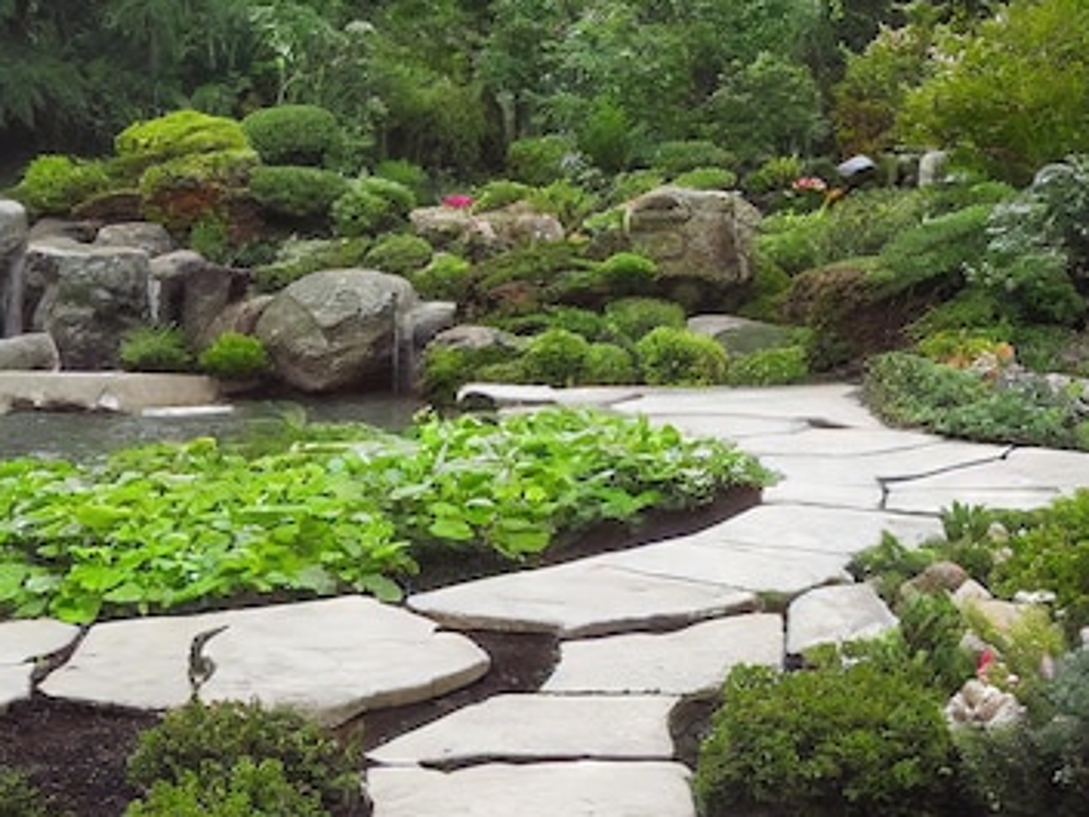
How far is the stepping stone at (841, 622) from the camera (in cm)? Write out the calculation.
Opposite edges: (784, 648), (897, 617)
Physical span ≈ 28.3 cm
Span in the image = √((897 − 784)² + (648 − 617)²) = 117 px
Focal length ≈ 1590 px
Distance = focal length × physical span / span in the image = 1590 × 28.3 / 117 = 384.6 cm
